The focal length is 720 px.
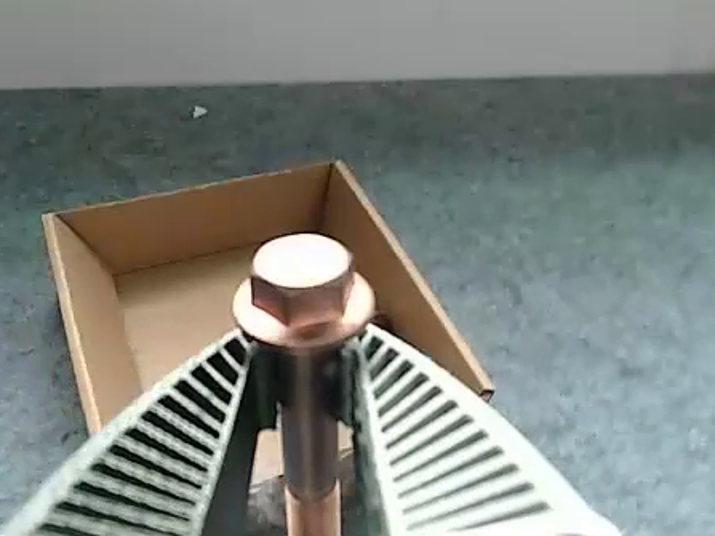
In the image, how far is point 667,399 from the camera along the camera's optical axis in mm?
373

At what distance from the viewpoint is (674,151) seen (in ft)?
1.706

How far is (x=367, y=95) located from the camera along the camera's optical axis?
51.1 centimetres

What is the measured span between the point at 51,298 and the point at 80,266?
0.145 feet

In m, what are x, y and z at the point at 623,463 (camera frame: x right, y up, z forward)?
(0.122, -0.089, 0.344)

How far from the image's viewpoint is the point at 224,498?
0.097 m

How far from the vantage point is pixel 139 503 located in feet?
0.292

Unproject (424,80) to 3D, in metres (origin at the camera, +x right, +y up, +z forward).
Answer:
(0.050, 0.140, 0.535)

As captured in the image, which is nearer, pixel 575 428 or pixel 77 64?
pixel 575 428

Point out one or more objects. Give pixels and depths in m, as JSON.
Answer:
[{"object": "bolt", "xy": [306, 308], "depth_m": 0.113}, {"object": "box", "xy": [82, 300], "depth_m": 0.305}]

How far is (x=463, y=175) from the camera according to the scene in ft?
1.533

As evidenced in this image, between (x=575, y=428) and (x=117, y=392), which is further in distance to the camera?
(x=575, y=428)

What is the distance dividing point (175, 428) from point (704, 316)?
38.3cm

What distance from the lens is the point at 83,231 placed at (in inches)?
13.27

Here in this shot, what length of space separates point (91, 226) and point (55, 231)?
25mm

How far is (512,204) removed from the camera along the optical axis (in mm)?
456

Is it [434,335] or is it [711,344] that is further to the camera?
[711,344]

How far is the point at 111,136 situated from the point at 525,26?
11.91 inches
